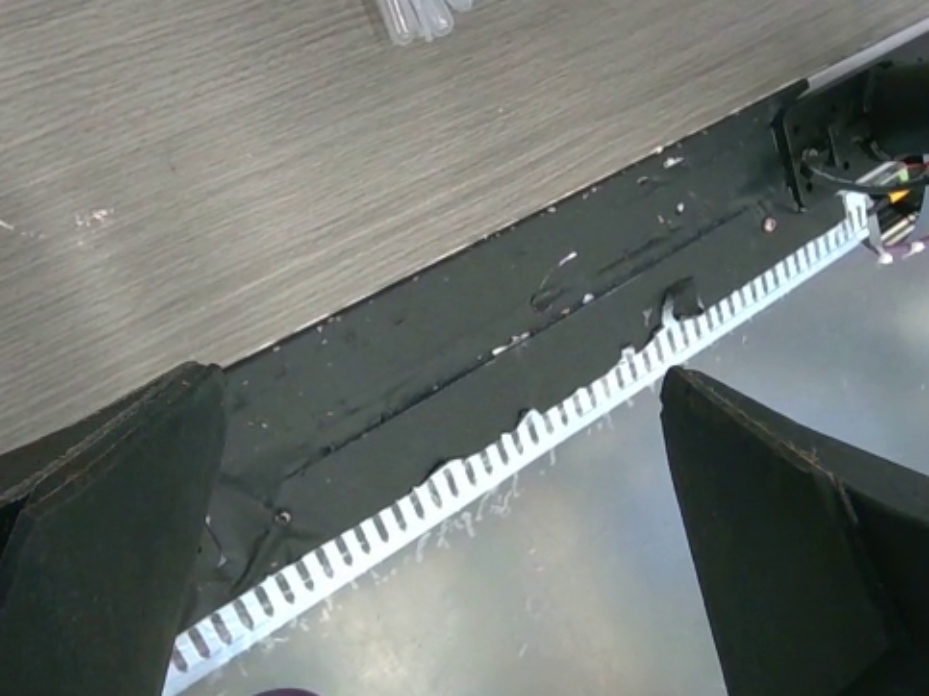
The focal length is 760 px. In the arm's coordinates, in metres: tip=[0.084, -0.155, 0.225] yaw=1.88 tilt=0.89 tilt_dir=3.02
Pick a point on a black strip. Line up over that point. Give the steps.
Black strip: pixel (345, 414)
Spot straight below the gripper: (226, 293)
Offset right in the image ≈ 0.055 m
Offset up in the image ≈ -0.062 m
Image right, in the arm's axes = (cos(yaw), sin(yaw)) = (cos(1.88), sin(1.88)) = (-0.304, 0.953)
Image up, in the arm's axes = (-sin(yaw), cos(yaw)) = (-0.953, -0.304)
Move = offset right × image right + offset up × image up = 0.055 × (-0.304, 0.953) + (-0.062) × (-0.953, -0.304) = (0.042, 0.071) m
Goal = tip + move = (0.084, -0.155) + (0.042, 0.071) = (0.126, -0.084) m
Length of the move = √(0.042² + 0.071²) = 0.082 m
Lined up to begin with (within 0.02 m)? 0.082 ≥ 0.02, so no
